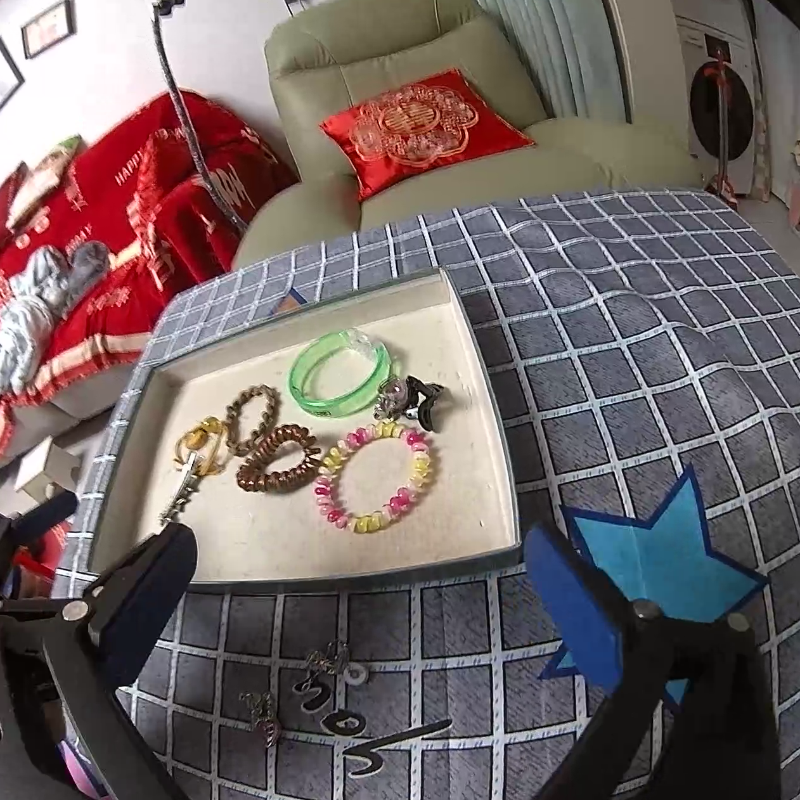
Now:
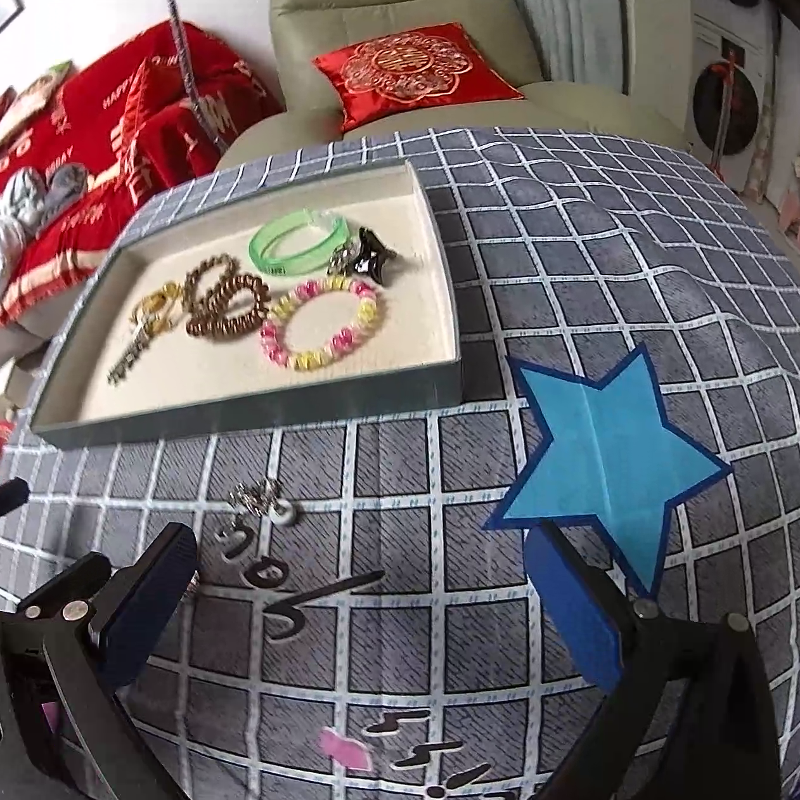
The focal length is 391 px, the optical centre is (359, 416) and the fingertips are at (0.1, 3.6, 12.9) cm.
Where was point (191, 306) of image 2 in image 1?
[237, 446]
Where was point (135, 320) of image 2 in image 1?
[180, 458]
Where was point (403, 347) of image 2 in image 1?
[459, 505]
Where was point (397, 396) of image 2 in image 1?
[459, 567]
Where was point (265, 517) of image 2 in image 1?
[339, 676]
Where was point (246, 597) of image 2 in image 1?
[327, 742]
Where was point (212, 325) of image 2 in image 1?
[264, 481]
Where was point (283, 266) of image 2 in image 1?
[328, 409]
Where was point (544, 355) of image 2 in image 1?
[596, 499]
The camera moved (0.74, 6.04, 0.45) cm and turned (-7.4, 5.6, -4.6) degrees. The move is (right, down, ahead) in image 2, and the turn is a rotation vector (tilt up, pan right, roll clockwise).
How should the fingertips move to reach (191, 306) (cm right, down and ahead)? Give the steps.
In image 1: (237, 446)
Lens distortion: too large to triangulate
Depth: about 25.7 cm
Right of the camera: about -12.1 cm
Down from the camera: about -7.9 cm
Offset = (right, down, depth) - fingertips = (-12.1, -7.9, 25.7) - (0.1, 3.6, 12.9) = (-12.2, -11.5, 12.8) cm
Would closing now pinch that exact spot? no
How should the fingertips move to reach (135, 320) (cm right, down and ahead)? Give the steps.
In image 1: (180, 458)
Lens distortion: too large to triangulate
Depth: about 26.5 cm
Right of the camera: about -17.5 cm
Down from the camera: about -7.5 cm
Offset = (right, down, depth) - fingertips = (-17.5, -7.5, 26.5) - (0.1, 3.6, 12.9) = (-17.6, -11.1, 13.6) cm
Would closing now pinch that exact spot? no
